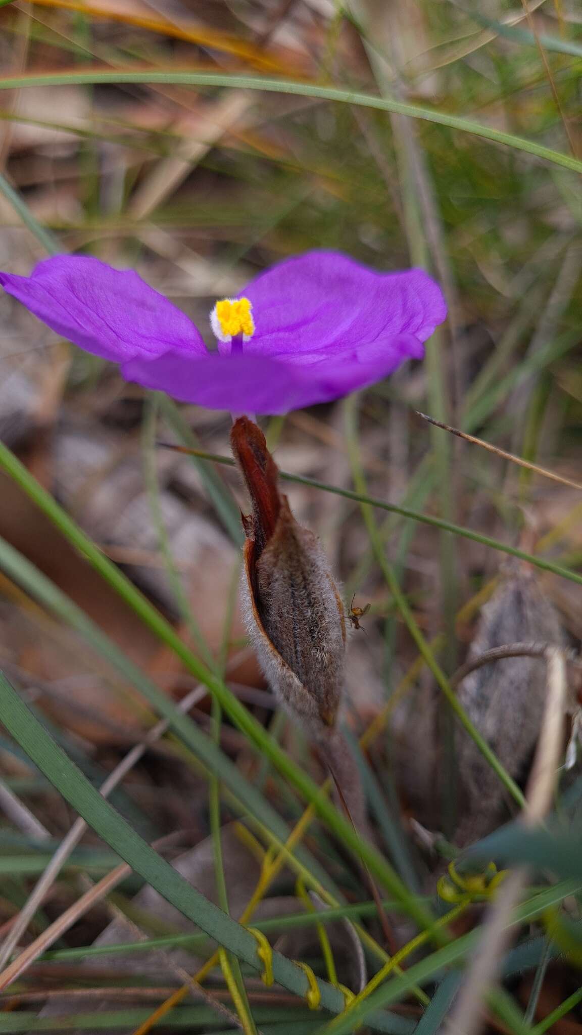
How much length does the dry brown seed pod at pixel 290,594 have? 0.033 m
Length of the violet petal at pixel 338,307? 0.027 m
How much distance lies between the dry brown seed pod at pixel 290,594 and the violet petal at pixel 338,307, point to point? 0.038 m
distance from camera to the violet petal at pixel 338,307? 0.128 m
